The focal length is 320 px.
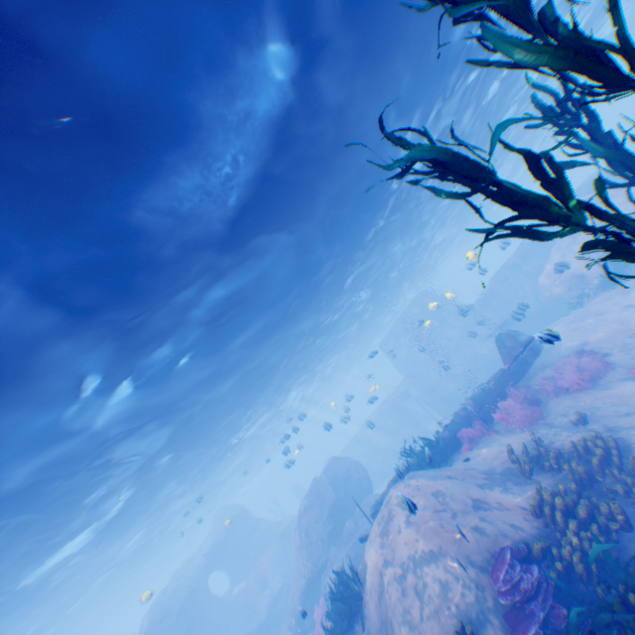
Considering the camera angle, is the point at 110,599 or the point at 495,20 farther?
the point at 110,599

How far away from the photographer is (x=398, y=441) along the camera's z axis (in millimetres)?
33906

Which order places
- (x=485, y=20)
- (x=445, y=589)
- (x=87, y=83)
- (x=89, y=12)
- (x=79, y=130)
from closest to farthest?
(x=485, y=20)
(x=89, y=12)
(x=87, y=83)
(x=79, y=130)
(x=445, y=589)

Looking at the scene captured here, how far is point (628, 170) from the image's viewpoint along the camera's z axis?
4.64m

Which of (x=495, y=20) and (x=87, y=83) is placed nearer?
(x=87, y=83)

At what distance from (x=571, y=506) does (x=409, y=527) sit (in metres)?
3.92

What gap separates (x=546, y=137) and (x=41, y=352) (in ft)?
157

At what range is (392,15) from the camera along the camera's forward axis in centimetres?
868

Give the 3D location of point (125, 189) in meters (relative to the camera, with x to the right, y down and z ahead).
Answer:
(-4.08, -2.73, 6.74)

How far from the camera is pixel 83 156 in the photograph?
5820mm

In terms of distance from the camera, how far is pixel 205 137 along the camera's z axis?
23.7ft

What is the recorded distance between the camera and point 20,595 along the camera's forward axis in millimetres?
17453

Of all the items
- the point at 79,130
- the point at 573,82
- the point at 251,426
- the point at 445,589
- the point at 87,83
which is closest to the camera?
the point at 573,82

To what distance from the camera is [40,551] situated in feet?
50.8

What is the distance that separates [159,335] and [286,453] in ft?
30.7

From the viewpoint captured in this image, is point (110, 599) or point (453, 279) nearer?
point (110, 599)

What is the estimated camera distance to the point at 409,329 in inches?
1415

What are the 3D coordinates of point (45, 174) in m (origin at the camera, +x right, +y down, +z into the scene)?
(-4.80, -2.52, 5.59)

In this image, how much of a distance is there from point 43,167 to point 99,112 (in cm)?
136

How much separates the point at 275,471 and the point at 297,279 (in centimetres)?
7482

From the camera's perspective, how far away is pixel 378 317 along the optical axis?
122ft

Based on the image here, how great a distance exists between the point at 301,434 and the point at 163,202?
6043cm

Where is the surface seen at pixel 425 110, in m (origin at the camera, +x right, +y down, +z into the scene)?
(4.50, -8.65, 13.27)
